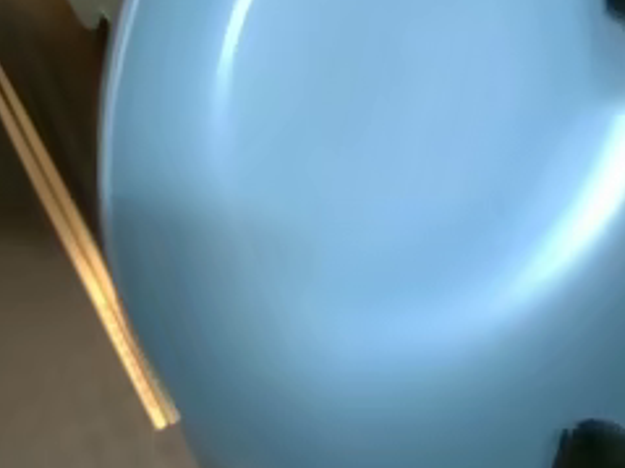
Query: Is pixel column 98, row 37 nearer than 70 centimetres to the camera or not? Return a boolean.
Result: true
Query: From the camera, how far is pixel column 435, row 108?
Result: around 23.6 centimetres
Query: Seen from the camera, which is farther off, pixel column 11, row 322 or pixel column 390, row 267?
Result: pixel column 11, row 322
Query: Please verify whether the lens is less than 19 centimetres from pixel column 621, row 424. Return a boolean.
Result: false
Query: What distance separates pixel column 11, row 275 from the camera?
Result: around 44.3 centimetres
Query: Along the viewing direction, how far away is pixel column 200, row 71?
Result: around 19.5 centimetres
